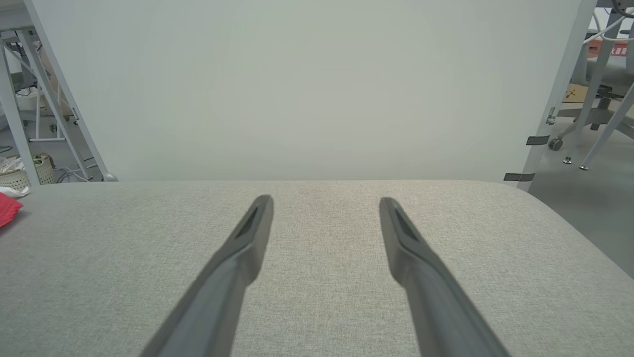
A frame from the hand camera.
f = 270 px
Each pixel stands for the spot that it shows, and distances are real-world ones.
### Judging from the image, how far is pixel column 91, row 199 from pixel column 311, row 139?
0.457 m.

### Judge whether pixel column 311, row 139 lies more than 0.37 m away from the camera. Write 1 for yes and 0 for no.
1

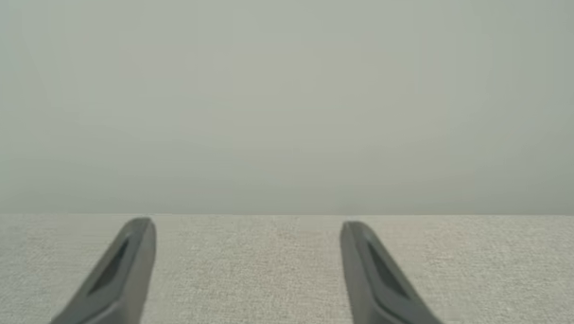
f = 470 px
### Judging from the image, how far is pixel column 287, row 120 from pixel column 291, row 225?
0.211 m.

### Judge whether pixel column 82, row 106 lies more than 1 m away from the camera. Write 1 for yes and 0 for no.
0

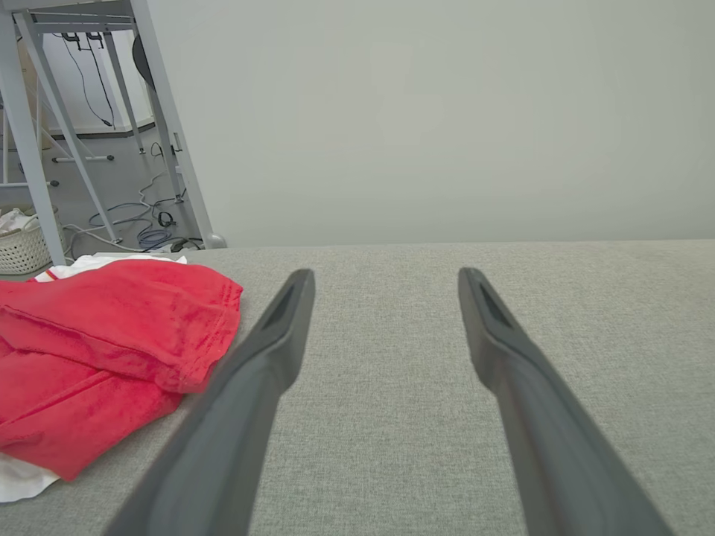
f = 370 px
### Judging from the image, how far is pixel column 439, row 388 from pixel column 138, row 281?
0.246 m.

### Judge whether pixel column 138, row 281 lies more than 0.1 m away from the camera. Write 1 for yes and 0 for no.
1

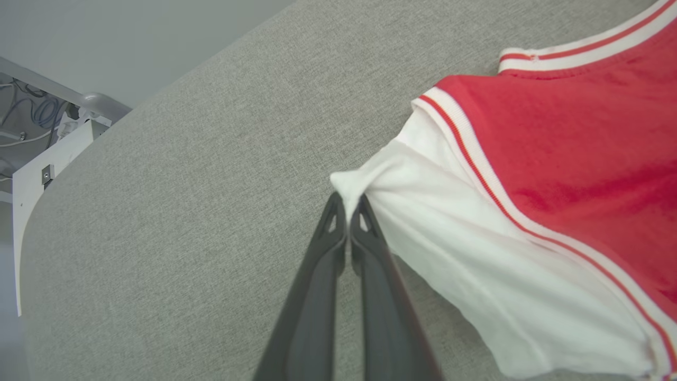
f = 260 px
### Judging from the image, how far is pixel column 469, row 200 from pixel column 519, row 190?
0.036 m.

### Judge whether pixel column 469, row 200 lies more than 0.064 m away from the camera. Write 1 for yes and 0 for no.
1

